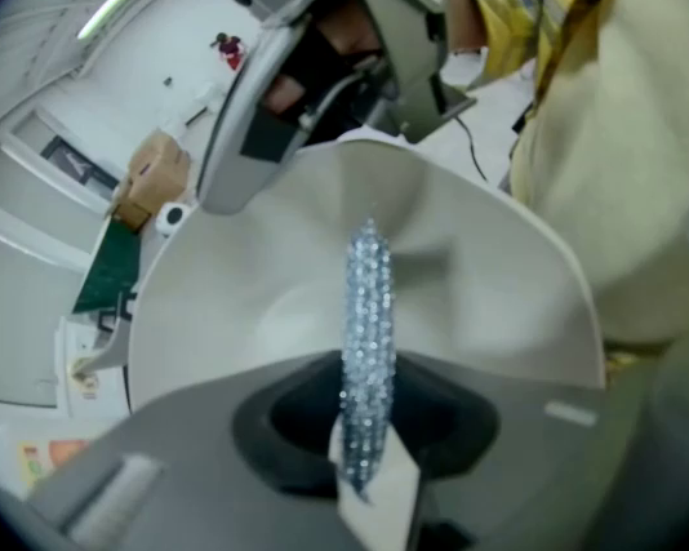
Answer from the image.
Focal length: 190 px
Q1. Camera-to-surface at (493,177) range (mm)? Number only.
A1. 961

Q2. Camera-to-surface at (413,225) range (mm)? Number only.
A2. 117

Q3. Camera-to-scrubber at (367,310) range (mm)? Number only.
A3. 93

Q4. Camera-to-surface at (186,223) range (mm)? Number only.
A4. 126

